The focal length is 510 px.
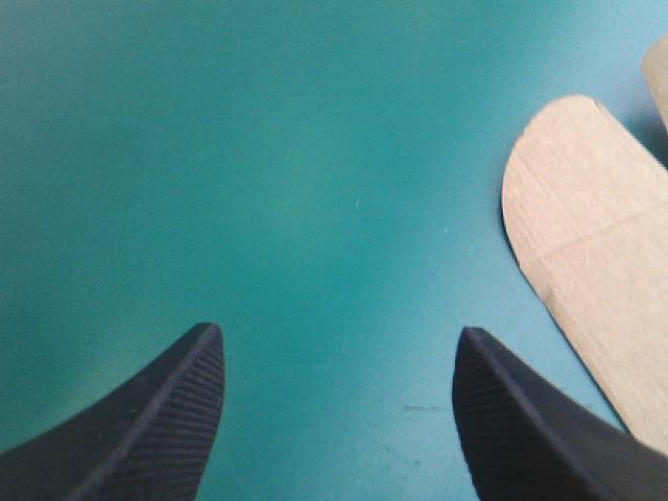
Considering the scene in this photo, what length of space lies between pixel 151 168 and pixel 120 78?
78mm

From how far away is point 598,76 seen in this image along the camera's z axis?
1.148 feet

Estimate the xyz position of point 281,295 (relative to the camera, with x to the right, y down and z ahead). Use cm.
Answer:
(-3.0, 4.0, 29.5)

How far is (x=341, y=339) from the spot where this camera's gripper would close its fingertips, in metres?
0.162

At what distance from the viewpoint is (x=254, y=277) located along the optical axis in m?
0.298

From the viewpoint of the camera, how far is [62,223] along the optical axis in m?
0.313

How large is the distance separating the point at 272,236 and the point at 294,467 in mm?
126

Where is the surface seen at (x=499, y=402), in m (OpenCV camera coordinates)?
(0.030, 0.032, 0.094)

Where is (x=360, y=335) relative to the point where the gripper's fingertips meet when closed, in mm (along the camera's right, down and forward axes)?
(14, 28, 159)

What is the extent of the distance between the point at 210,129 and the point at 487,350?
27.8 centimetres

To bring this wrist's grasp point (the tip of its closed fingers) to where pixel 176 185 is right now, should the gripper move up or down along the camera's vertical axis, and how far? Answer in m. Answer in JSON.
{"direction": "up", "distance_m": 0.058}

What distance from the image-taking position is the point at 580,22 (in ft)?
1.238

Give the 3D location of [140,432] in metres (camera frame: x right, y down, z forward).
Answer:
(-0.028, 0.030, 0.075)

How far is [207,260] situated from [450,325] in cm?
14.2

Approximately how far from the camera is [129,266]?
29.9cm

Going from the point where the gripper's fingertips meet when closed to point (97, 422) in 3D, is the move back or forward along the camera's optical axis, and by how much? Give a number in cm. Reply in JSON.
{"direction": "back", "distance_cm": 4.5}

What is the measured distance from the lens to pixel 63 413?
0.856 feet

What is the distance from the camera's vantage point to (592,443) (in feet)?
0.245

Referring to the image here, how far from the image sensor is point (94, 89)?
13.94 inches

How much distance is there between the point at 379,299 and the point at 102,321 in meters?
0.153

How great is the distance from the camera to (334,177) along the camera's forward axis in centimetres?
33.2

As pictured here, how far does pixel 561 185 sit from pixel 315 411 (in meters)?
0.191
